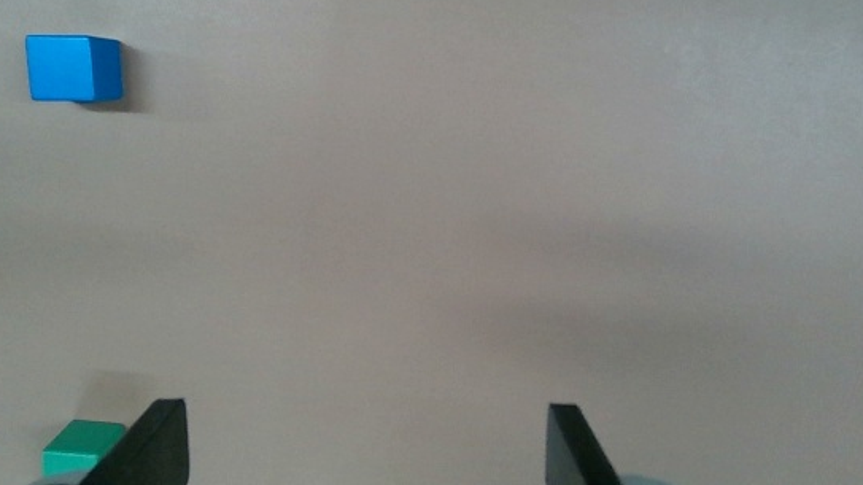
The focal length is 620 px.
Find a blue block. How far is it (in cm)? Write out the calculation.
Location: (73, 67)
Opposite edges: (74, 35), (74, 102)
Size in pixels = 102 − 35 = 67 px
Physical size ≈ 5.0 cm
Depth = focal length × physical size ÷ size in pixels = 620 × 5.0 ÷ 67 = 46.3 cm
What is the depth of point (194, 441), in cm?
57.6
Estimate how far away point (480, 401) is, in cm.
57.1
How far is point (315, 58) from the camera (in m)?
0.510
